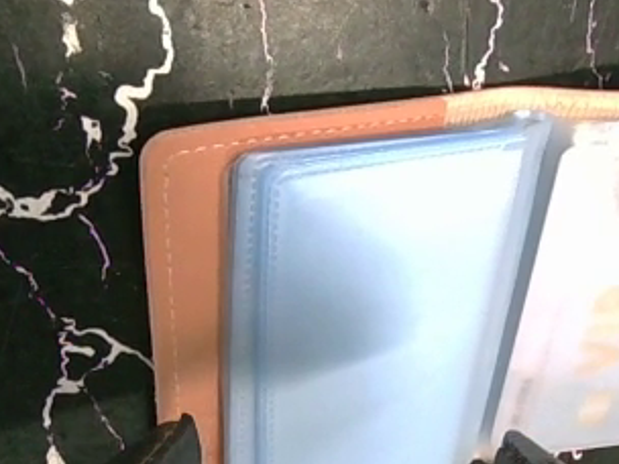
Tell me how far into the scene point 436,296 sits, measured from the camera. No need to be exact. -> about 0.16 m
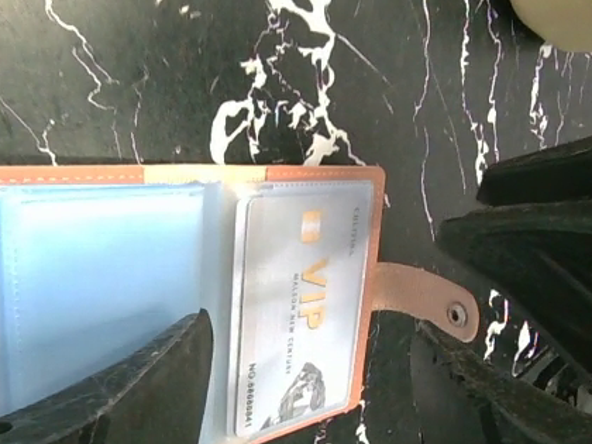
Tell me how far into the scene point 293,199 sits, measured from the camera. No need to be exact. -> about 0.19 m
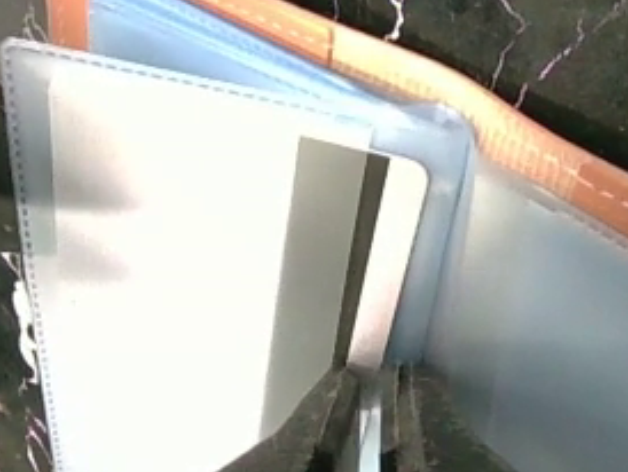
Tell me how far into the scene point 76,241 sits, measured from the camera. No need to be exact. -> about 0.16 m
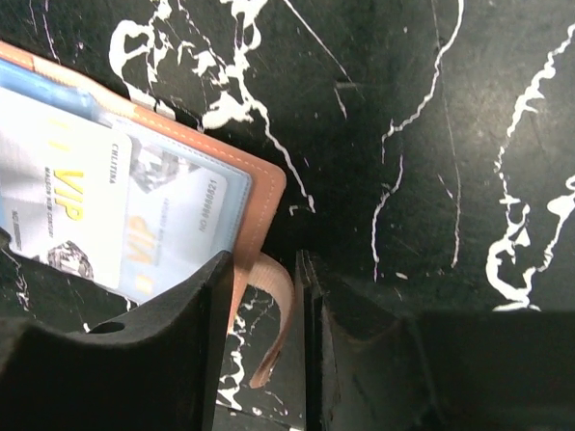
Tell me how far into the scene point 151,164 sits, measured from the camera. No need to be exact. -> about 0.14 m
